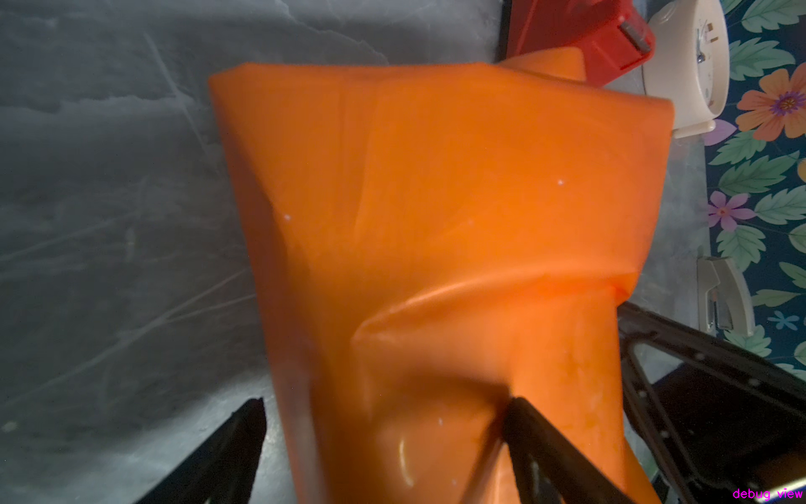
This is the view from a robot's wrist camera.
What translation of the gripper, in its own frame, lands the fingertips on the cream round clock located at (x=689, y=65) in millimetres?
Should be 304 mm right, 121 mm up and 264 mm forward.

